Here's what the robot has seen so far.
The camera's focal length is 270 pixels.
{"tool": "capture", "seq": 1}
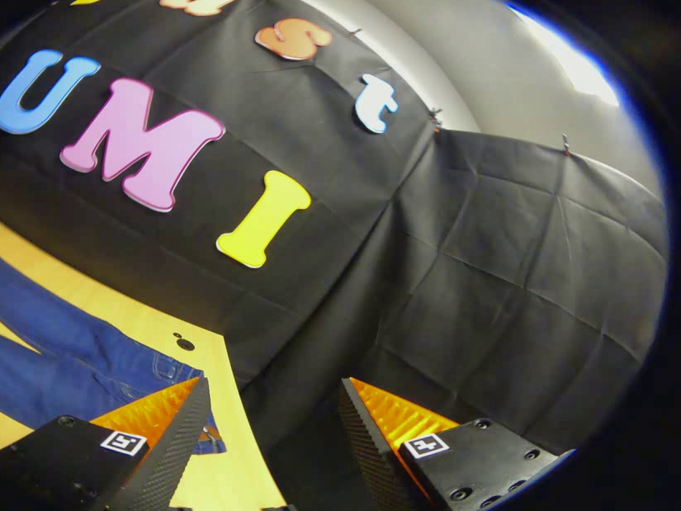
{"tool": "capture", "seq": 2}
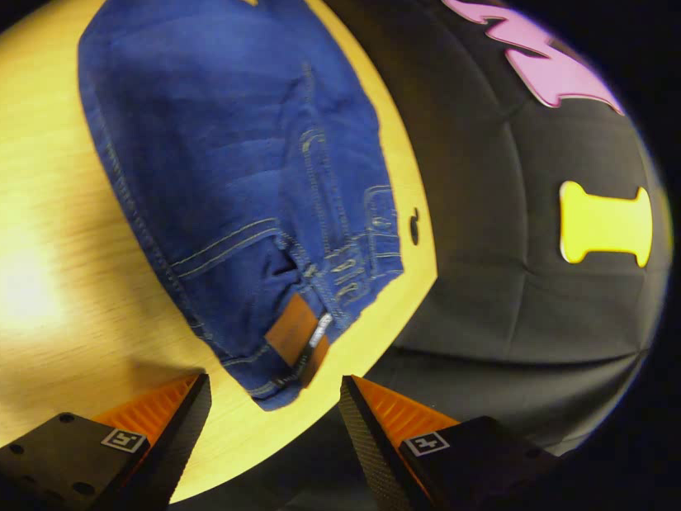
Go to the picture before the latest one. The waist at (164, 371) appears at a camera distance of 45 cm.
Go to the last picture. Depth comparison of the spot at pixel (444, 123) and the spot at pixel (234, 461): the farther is the spot at pixel (444, 123).
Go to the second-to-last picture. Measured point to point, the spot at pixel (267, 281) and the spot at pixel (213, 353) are 30 cm apart.
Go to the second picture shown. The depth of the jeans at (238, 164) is 14 cm.
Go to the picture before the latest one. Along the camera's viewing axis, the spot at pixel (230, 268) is 69 cm out.
